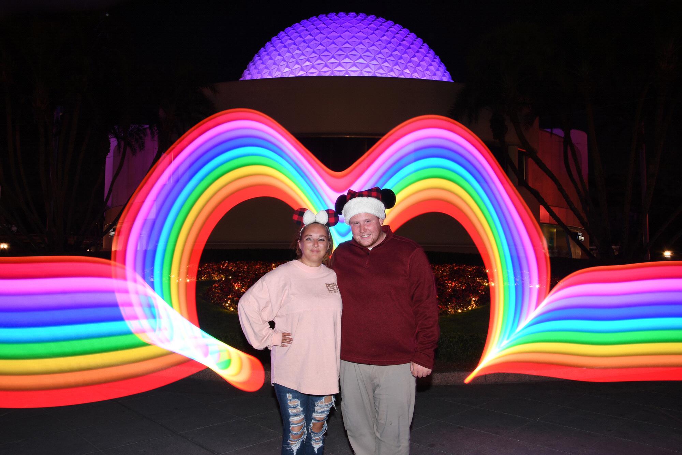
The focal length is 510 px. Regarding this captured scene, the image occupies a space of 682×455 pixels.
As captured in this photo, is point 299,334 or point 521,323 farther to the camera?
point 521,323

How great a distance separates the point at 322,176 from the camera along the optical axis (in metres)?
9.30

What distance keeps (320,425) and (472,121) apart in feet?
67.1

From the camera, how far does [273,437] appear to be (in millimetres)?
5312

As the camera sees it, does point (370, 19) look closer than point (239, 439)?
No

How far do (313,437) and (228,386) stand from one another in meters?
3.64

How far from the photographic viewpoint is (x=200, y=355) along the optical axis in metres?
7.01

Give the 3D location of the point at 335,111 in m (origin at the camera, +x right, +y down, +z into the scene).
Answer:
(-0.23, -5.12, 22.67)

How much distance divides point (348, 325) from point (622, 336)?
6.78m

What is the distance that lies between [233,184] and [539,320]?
5907 millimetres

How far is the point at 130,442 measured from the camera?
5.11 metres

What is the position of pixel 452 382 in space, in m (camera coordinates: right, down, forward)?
(1.63, 2.27, 7.53)

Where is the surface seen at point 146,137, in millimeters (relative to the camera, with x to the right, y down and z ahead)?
(-12088, -5583, 31969)

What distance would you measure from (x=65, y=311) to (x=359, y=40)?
19.9 meters

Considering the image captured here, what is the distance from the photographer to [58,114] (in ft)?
82.3

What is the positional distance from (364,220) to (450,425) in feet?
9.87

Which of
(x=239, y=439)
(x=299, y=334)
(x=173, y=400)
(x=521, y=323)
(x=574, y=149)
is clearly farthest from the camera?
(x=574, y=149)

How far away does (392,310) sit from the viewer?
3.78 m

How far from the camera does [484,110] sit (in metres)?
23.8

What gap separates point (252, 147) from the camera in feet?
29.4

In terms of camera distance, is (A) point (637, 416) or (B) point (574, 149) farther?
(B) point (574, 149)

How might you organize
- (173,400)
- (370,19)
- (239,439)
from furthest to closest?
(370,19) → (173,400) → (239,439)

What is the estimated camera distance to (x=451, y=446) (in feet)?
16.7
